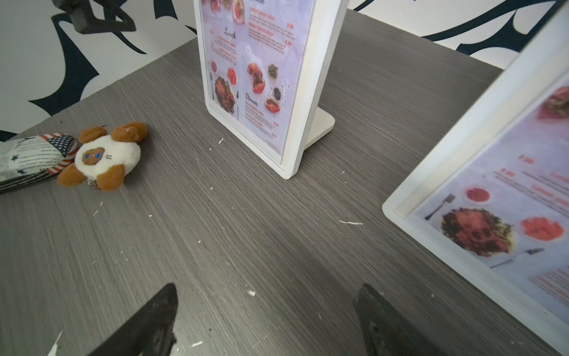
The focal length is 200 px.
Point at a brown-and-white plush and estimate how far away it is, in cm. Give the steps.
Location: (107, 156)
Endpoints: (83, 144), (132, 169)
Apparent size = √((132 − 83)² + (169 − 144)²) = 55 px
Actual size ≈ 6.7 cm
Depth = focal length × actual size / apparent size = 200 × 6.7 / 55 = 24.4 cm
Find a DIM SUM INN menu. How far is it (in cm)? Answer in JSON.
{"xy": [255, 32], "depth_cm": 17.8}
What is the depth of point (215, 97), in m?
0.262
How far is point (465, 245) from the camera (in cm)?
15.3
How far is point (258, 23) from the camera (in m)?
0.171
